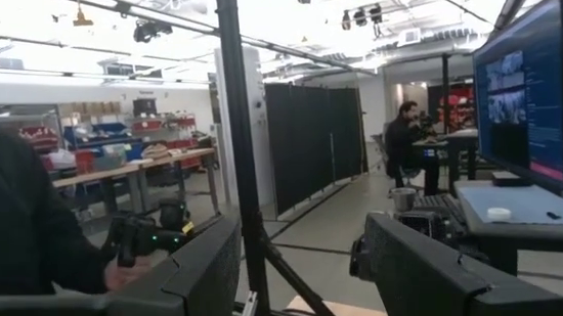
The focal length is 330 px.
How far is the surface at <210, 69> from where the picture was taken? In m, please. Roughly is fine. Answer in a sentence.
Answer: In camera coordinates, the surface at <210, 69> has a depth of 5.1 meters.
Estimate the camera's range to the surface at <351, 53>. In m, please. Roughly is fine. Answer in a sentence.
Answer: Seen from the camera, the surface at <351, 53> lies at a depth of 5.2 meters.
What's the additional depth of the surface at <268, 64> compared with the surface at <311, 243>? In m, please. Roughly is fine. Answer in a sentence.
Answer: The depth of the surface at <268, 64> minus the depth of the surface at <311, 243> comes out to 1.7 meters.
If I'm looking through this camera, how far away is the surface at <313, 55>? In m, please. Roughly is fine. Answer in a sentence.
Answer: Seen from the camera, the surface at <313, 55> lies at a depth of 4.9 meters.
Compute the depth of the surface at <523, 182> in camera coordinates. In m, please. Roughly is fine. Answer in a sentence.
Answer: The surface at <523, 182> appears at a camera distance of 1.2 meters.
